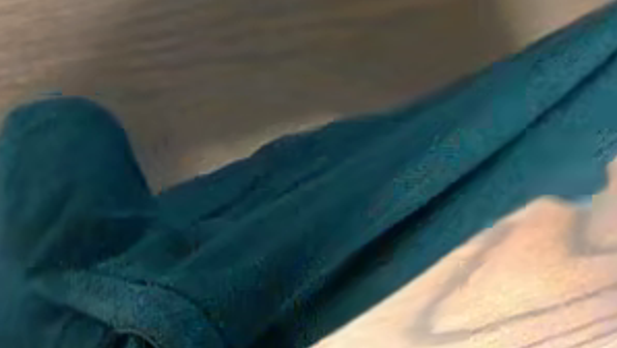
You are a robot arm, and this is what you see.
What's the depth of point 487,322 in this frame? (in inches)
roughly 20.3in
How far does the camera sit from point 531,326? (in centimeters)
roughly 52.2cm
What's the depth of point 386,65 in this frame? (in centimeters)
roughly 54.5cm
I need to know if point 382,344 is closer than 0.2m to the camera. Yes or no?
no
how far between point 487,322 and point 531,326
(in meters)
roughly 0.032m
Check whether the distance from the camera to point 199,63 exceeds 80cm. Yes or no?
no
